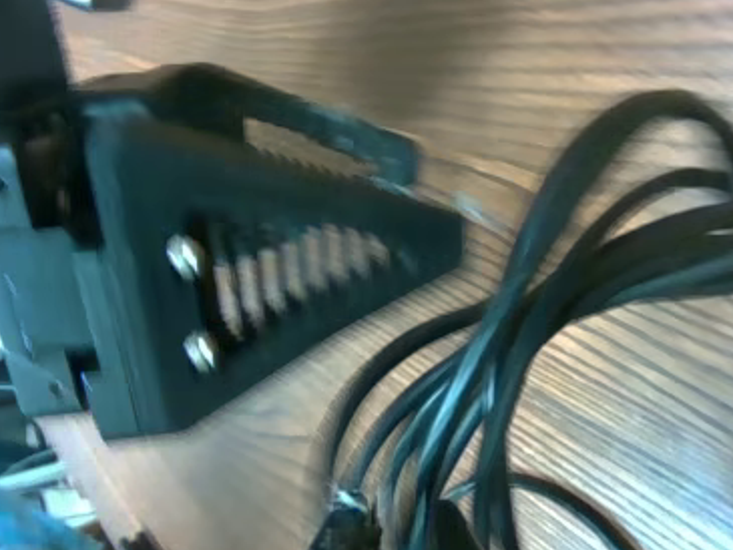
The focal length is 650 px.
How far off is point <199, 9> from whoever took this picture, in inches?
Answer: 15.6 inches.
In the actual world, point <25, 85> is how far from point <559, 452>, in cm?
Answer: 19.3 centimetres.
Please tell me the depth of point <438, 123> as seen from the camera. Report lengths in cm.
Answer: 25.7 centimetres.
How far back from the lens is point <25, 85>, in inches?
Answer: 6.0 inches.
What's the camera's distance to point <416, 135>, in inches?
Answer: 10.5 inches.
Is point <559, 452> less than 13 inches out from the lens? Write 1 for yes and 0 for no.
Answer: 1
